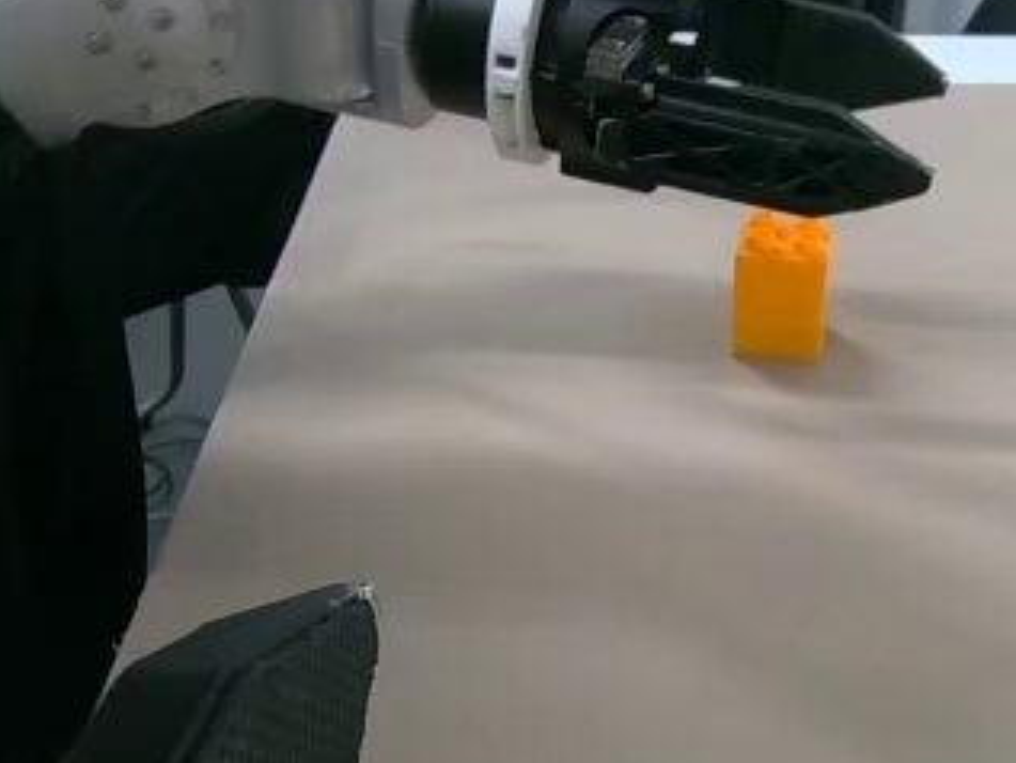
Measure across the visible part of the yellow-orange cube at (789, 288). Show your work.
True size ≈ 3.1 cm
Edges: (730, 284), (829, 292)
Size in pixels = √((829 − 730)² + (292 − 284)²) = 99 px
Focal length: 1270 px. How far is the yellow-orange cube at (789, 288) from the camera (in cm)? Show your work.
Distance = focal length × true size / size in pixels = 1270 × 3.1 / 99 = 39.8 cm
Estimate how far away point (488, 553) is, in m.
0.328
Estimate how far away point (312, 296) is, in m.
0.447
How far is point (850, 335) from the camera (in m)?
0.426
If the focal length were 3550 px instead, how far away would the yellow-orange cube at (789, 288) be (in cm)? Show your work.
Distance = focal length × true size / size in pixels = 3550 × 3.1 / 99 = 111.2 cm
